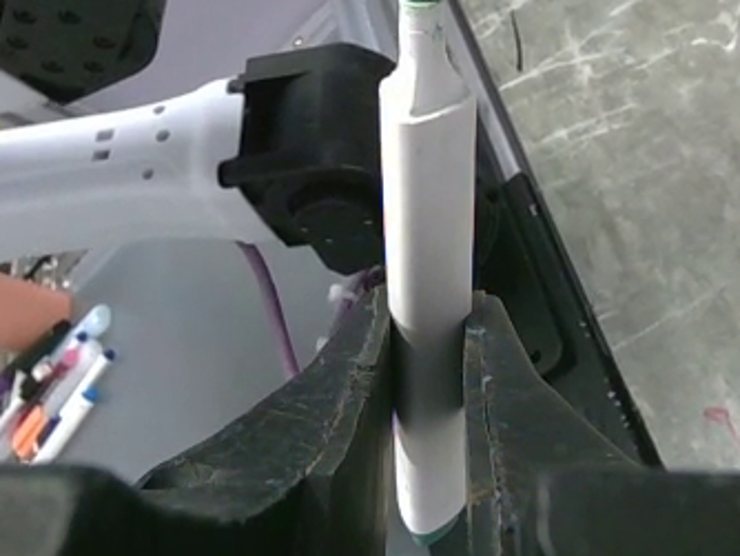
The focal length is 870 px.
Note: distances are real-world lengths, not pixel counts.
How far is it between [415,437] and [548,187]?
0.326 m

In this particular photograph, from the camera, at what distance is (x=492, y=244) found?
44.5 cm

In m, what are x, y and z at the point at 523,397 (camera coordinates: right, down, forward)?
(0.017, 0.013, 0.097)

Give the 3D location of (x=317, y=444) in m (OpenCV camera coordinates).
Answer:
(-0.005, 0.016, 0.086)

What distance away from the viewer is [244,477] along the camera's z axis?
0.076 metres

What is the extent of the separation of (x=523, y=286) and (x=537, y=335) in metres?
0.028

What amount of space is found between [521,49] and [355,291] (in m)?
0.175

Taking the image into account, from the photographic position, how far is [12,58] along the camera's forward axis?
0.288 meters

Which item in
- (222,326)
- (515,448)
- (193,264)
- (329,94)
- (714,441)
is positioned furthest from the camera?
(193,264)

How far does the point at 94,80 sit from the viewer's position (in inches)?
11.49

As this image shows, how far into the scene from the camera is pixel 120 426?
0.691m

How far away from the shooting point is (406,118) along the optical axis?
11.3 centimetres

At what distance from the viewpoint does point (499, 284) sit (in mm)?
439

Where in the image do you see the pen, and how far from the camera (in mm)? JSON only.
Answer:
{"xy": [428, 189], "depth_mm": 118}

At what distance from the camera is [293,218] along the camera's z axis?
371mm

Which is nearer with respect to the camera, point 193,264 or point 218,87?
point 218,87

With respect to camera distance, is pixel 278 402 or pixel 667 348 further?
pixel 667 348

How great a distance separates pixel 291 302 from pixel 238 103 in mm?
219
